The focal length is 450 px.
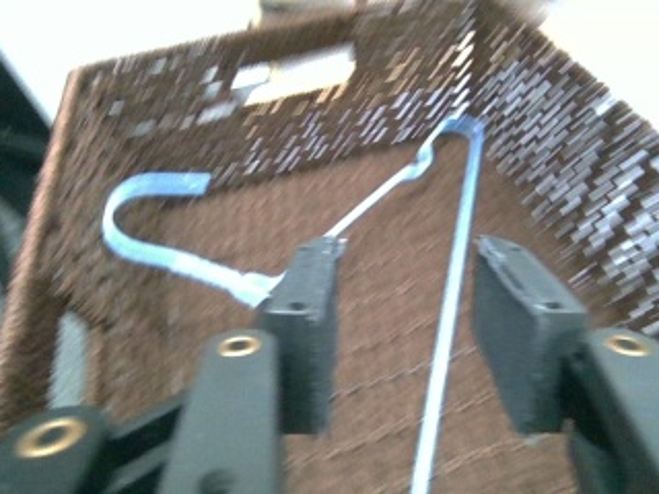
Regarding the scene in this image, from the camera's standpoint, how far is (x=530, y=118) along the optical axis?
0.871ft

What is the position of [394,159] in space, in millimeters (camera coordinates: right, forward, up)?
(51, 347, 68)

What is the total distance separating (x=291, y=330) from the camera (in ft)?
0.252

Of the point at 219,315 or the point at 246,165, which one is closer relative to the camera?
the point at 219,315

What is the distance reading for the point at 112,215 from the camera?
25.4 centimetres

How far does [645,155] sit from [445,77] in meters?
0.170

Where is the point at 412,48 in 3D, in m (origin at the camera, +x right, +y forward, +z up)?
(0.057, 0.300, 0.135)

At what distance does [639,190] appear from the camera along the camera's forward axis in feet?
0.636

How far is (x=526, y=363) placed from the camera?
0.249 feet

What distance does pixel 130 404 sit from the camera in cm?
22.3

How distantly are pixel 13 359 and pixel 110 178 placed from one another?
0.134 m

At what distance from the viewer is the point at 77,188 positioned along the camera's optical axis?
0.737ft

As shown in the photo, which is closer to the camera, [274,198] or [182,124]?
[182,124]

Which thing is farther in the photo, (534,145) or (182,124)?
(182,124)

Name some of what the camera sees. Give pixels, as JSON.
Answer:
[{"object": "hanger", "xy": [466, 208]}]

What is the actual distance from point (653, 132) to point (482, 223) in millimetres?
128

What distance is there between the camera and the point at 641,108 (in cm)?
18.3

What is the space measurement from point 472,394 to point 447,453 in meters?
0.034
